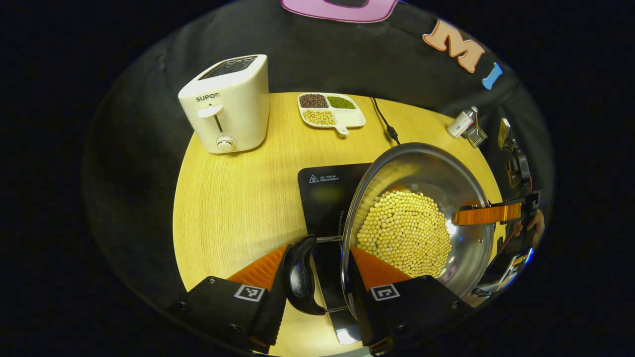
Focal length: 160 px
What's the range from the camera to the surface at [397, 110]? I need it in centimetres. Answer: 44.0
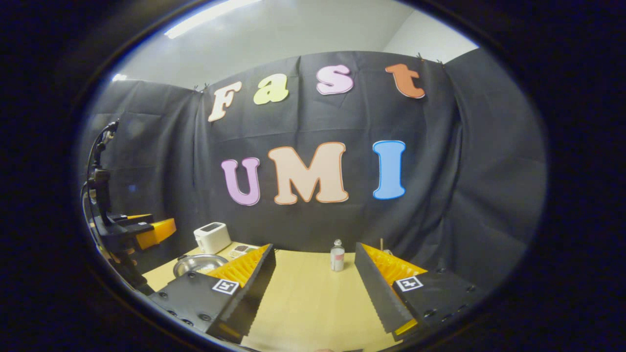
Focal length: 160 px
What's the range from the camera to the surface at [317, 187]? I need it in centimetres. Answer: 77.2
